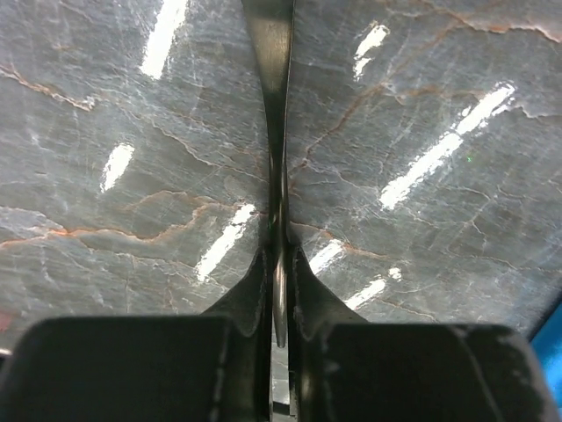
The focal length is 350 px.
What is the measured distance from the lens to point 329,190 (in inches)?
4.97

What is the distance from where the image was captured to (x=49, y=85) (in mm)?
101

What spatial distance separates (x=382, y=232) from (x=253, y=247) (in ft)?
0.18

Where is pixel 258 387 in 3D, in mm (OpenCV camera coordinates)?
(-5, 31, 60)

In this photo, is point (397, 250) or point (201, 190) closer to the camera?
point (201, 190)

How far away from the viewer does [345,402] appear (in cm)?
2.9

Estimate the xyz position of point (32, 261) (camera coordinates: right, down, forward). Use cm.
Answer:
(-11.8, 2.3, 15.8)

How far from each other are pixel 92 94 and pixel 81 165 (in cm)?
3.0

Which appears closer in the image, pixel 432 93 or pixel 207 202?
pixel 432 93

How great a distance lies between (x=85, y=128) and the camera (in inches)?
4.34

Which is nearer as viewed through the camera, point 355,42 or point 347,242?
point 355,42

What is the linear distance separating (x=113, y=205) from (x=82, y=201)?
12 mm

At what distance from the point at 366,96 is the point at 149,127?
0.224 ft

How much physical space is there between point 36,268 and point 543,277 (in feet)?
0.79

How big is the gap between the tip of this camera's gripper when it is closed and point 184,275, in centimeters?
5.0

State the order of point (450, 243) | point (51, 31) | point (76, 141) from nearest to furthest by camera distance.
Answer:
1. point (51, 31)
2. point (76, 141)
3. point (450, 243)

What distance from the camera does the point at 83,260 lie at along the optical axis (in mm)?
157

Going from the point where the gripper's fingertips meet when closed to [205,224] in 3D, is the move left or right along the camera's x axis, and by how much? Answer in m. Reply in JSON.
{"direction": "left", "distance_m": 0.031}

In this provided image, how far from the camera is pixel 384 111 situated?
0.10 meters

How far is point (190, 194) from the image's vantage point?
129 mm

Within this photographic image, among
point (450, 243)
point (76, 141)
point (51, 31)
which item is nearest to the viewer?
point (51, 31)

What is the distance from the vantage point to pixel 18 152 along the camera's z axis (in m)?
0.12

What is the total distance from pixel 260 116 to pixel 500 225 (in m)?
0.10

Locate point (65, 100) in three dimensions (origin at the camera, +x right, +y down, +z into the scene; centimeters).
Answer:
(-6.7, -3.4, 10.4)

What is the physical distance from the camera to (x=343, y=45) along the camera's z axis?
0.09 metres

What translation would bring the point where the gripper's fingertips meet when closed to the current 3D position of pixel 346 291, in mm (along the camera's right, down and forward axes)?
(31, 20, 21)

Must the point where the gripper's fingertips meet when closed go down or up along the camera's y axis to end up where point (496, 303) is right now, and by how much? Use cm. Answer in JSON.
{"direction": "down", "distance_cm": 2.9}
